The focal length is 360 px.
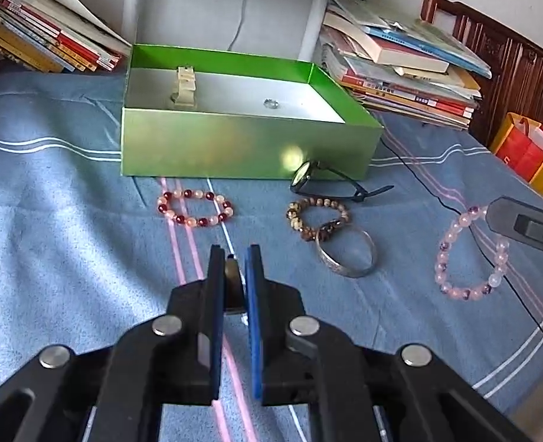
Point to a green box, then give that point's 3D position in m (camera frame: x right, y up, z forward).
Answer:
(250, 149), at (-0.020, 0.070, 0.347)

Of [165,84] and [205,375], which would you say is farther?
[165,84]

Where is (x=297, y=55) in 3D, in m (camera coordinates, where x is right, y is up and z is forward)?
(0.061, 0.353, 0.727)

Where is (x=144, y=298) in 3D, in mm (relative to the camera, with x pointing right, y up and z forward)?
(-84, -55, 233)

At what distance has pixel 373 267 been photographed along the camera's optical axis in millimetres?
323

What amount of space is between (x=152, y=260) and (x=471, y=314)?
0.29 metres

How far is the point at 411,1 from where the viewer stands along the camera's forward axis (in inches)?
28.14

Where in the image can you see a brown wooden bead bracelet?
(318, 218)

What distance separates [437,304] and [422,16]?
2.488ft

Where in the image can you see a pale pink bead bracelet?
[471, 255]

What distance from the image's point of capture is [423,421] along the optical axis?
2.11 inches

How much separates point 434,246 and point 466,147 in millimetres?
349

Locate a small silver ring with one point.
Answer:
(271, 104)

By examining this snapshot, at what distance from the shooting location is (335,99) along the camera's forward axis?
47.1cm

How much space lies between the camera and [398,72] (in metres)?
0.54

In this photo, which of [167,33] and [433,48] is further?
[167,33]

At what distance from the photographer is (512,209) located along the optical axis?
166 mm

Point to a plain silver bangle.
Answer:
[347, 252]

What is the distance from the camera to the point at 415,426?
5.5 cm

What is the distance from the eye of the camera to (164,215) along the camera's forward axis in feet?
1.00

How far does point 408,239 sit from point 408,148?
22.7 cm

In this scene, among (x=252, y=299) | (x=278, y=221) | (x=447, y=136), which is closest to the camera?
(x=252, y=299)
